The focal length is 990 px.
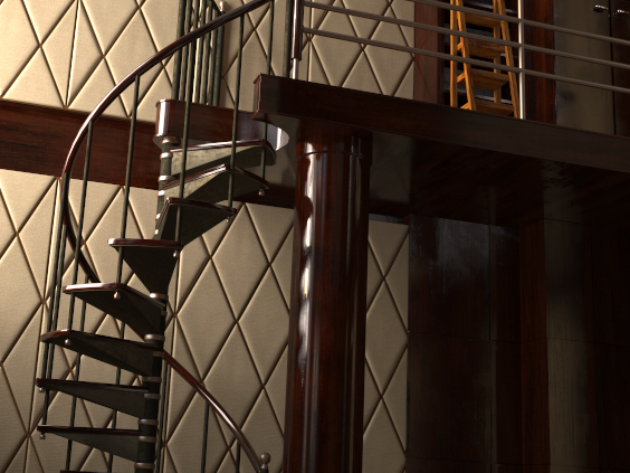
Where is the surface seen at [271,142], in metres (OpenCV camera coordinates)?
(-0.19, -0.41, 4.28)

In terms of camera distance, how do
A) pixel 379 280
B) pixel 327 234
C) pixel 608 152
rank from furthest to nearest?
pixel 379 280
pixel 608 152
pixel 327 234

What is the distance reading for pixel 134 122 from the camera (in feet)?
12.4

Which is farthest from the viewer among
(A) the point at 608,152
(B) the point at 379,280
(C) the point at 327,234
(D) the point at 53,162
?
(B) the point at 379,280

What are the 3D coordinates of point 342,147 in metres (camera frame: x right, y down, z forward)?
(0.11, -0.36, 4.02)

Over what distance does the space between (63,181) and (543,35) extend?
2701 millimetres

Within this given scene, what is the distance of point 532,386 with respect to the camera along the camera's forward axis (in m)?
5.07

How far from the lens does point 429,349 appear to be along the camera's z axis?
501cm

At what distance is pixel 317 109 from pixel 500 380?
196 centimetres

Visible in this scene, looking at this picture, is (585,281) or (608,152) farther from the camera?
(585,281)

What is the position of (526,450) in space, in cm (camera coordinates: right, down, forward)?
(105, 106, 505)

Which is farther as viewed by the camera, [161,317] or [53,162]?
[53,162]

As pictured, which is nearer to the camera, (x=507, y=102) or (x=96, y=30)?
(x=96, y=30)

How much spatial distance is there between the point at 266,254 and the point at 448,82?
4.84ft

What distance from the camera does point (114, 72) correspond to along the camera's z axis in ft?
15.6

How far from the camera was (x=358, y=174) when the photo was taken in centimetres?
404

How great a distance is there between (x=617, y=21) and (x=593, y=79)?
1.29ft

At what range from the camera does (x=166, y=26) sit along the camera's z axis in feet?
16.1

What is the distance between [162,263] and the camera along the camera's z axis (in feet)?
12.4

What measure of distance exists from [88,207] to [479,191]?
6.04ft

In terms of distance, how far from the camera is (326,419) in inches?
148

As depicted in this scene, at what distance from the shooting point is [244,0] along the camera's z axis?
5.08 metres

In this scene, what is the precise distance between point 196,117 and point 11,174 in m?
0.96
